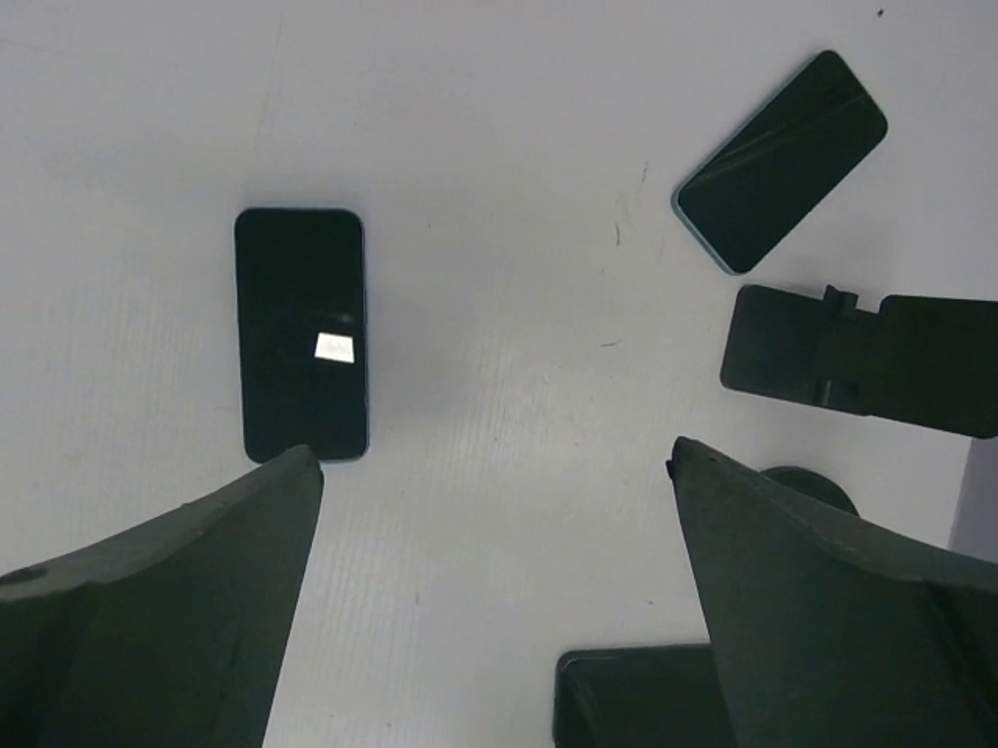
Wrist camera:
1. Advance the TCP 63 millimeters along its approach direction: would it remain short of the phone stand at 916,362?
Yes.
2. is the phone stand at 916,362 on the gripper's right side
Yes.
